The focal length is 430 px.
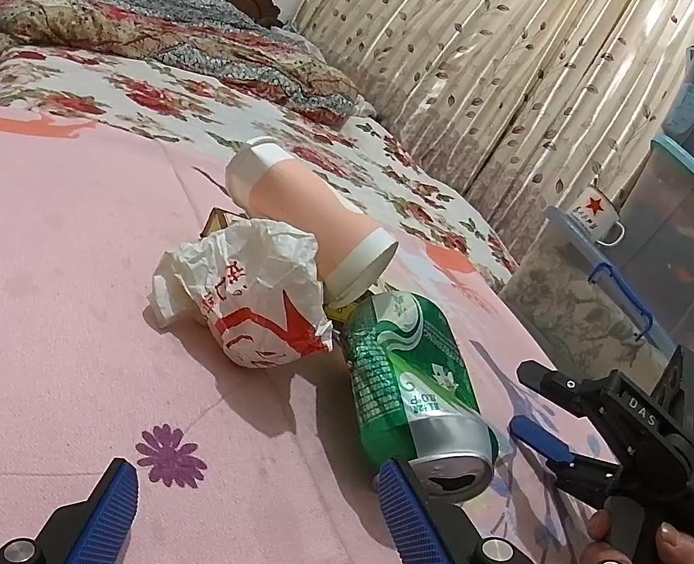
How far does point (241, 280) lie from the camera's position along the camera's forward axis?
174mm

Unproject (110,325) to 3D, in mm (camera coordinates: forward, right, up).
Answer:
(167, -101, -16)

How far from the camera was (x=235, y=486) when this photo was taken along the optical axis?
14.2 cm

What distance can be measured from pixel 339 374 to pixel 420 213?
957mm

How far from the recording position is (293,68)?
1.536m

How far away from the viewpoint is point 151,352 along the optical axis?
0.552 feet

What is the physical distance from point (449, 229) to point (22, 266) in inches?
44.43

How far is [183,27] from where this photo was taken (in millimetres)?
1398

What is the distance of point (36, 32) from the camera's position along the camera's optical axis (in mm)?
797

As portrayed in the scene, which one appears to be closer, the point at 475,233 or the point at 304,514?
the point at 304,514

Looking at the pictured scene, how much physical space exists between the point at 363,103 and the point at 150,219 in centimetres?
164.7

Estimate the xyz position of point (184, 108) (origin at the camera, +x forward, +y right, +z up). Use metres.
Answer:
(0.843, -0.329, 0.389)

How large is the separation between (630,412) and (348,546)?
0.580 feet

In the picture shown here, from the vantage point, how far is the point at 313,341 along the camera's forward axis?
167 mm

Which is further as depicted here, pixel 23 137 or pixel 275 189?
pixel 23 137

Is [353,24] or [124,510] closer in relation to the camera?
[124,510]

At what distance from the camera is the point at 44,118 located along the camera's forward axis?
329 millimetres
